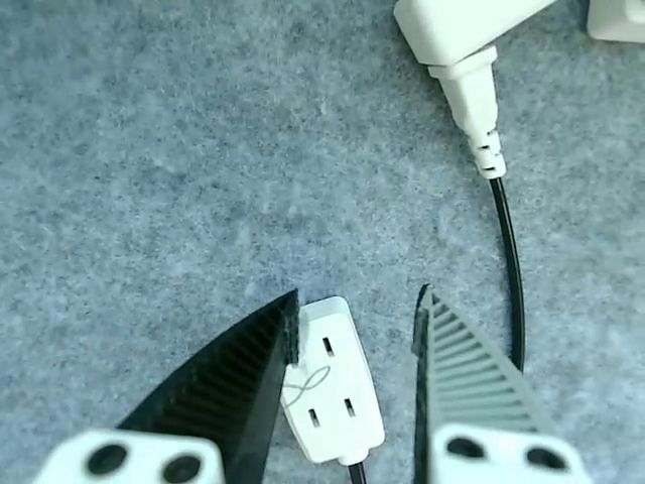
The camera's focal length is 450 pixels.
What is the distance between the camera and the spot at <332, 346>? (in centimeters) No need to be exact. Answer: That's 14 centimeters.
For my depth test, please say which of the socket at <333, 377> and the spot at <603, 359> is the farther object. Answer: My answer is the spot at <603, 359>.
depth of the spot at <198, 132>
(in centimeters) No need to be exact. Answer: 14 centimeters from the camera.
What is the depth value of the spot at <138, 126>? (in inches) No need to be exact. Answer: About 6 inches.
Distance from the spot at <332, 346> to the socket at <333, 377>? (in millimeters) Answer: Somewhere around 10 millimeters.
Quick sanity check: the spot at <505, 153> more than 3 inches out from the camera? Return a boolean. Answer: True
